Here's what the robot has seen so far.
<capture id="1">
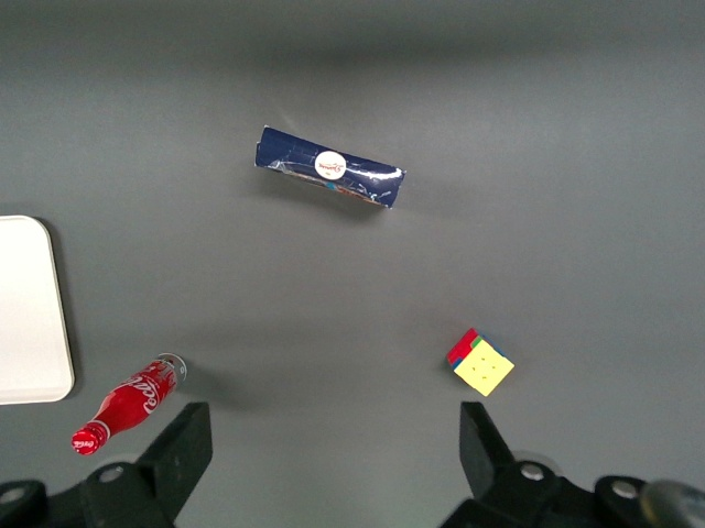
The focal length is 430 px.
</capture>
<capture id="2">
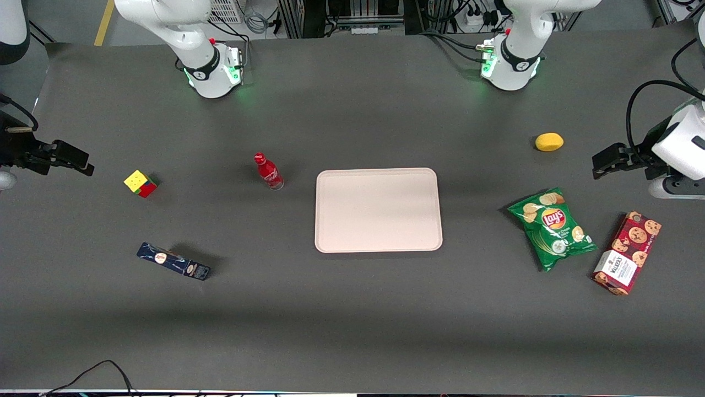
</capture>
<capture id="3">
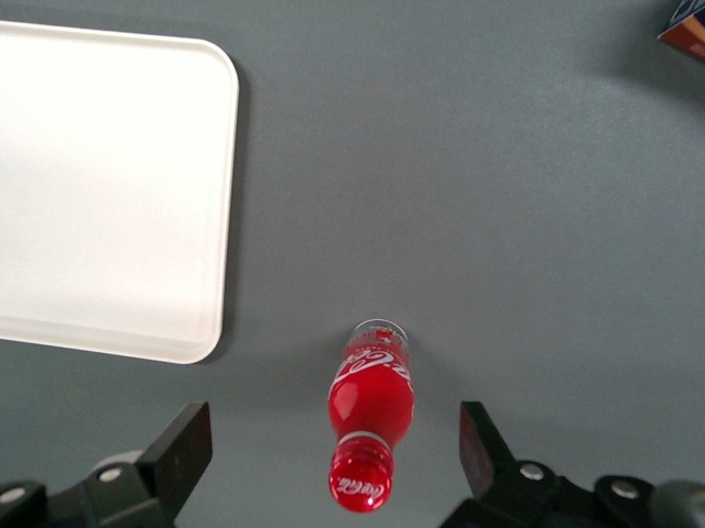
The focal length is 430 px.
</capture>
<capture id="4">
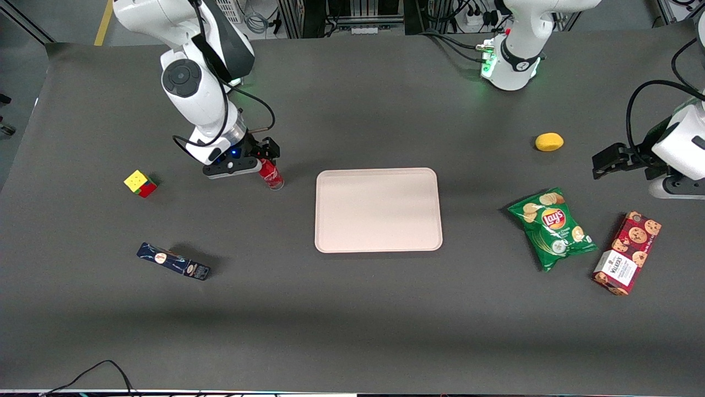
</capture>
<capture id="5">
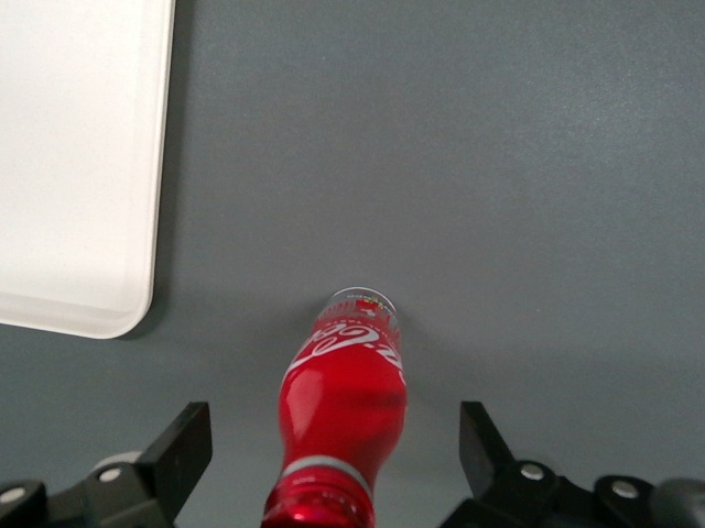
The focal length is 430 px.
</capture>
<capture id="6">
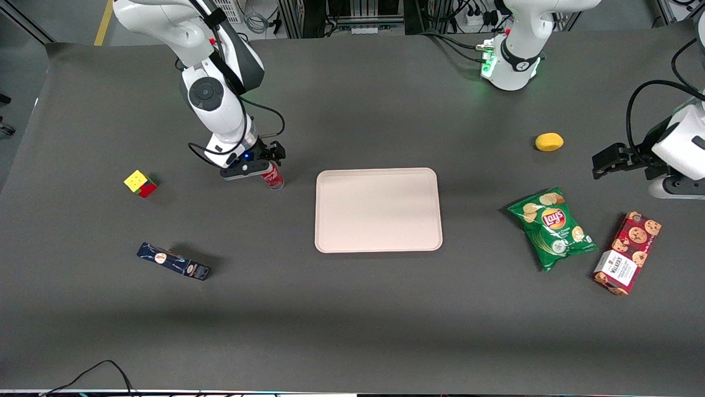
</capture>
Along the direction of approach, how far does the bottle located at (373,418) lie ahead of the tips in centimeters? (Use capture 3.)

6.0 cm

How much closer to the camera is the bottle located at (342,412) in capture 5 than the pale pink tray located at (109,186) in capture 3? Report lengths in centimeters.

22.1 cm

